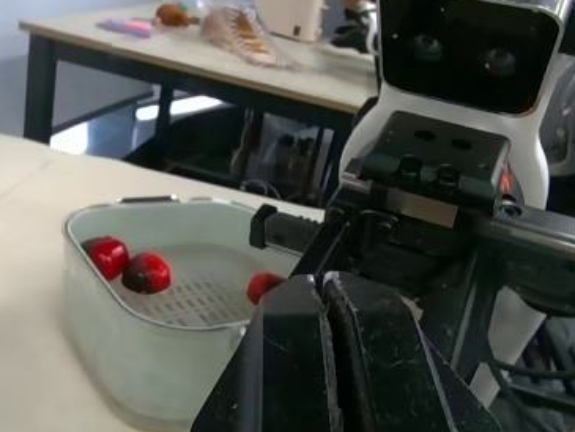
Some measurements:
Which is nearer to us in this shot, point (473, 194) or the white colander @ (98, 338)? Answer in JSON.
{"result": "point (473, 194)"}

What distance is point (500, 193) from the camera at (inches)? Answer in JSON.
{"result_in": 6.2}

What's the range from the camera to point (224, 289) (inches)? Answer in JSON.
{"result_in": 17.4}

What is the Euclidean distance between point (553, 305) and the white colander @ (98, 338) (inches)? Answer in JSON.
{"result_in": 9.6}

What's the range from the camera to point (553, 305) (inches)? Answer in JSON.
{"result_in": 6.8}

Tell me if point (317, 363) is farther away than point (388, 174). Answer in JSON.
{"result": false}

